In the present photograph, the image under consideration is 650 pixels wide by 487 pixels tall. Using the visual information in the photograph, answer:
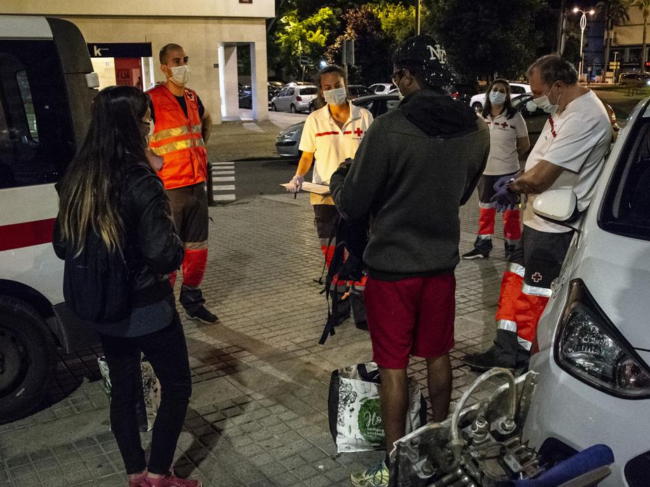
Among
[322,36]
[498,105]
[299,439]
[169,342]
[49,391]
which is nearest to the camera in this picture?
[169,342]

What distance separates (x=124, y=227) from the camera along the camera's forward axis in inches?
114

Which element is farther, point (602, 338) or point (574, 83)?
point (574, 83)

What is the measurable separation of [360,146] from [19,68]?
226 cm

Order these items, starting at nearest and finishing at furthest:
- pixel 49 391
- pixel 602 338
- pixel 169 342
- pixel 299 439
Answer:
pixel 602 338 < pixel 169 342 < pixel 299 439 < pixel 49 391

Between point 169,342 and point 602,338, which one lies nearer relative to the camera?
point 602,338

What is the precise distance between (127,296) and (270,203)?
870 centimetres

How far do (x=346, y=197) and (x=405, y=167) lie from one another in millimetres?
285

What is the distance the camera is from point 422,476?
249 centimetres

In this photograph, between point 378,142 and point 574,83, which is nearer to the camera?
point 378,142

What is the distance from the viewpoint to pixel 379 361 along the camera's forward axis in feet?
10.6

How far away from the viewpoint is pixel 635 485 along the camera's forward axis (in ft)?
7.89

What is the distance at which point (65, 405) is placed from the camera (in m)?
4.41

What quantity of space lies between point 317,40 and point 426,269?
36.6m

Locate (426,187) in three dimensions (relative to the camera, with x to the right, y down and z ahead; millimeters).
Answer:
(428, -237, 3036)

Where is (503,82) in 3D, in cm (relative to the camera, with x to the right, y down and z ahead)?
(187, -169, 754)

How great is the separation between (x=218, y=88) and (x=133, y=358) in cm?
2506

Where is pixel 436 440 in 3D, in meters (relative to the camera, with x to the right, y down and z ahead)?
(0.39, 0.69, 2.50)

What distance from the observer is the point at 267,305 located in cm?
623

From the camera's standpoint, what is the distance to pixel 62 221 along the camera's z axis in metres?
2.93

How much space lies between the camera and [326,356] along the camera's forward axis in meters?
5.05

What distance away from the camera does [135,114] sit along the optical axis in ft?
9.83

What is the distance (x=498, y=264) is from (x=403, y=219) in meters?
4.68
